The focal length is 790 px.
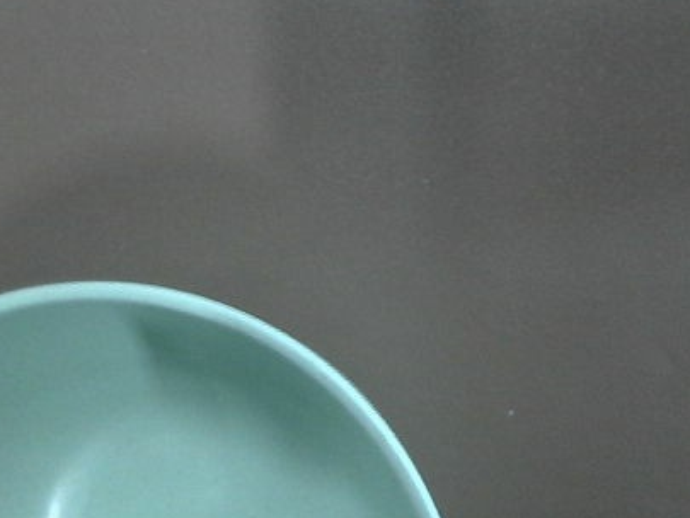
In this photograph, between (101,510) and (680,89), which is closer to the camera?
(680,89)

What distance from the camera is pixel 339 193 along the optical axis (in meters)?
0.19

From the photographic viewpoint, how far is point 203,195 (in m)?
0.19

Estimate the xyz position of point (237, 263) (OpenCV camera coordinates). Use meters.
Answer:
(-0.026, 0.001, 0.193)

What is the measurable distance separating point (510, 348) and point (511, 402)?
0.01 meters

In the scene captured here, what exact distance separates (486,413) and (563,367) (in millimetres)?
21

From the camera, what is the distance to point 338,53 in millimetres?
186

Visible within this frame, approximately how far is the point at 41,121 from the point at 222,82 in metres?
0.05

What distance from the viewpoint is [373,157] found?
0.19 meters

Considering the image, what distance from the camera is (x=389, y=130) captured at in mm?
186

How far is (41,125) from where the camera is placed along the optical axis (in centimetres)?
19.6

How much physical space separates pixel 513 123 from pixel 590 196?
0.082ft

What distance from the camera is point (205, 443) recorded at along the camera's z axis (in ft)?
0.64

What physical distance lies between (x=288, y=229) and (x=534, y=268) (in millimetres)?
59

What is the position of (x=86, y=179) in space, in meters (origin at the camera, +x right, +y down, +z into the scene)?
(-0.064, -0.020, 0.196)

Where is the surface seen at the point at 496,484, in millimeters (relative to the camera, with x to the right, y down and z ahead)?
(36, 53, 190)

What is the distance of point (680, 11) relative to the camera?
0.18 meters

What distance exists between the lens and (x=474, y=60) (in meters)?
0.18

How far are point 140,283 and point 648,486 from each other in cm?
13.0
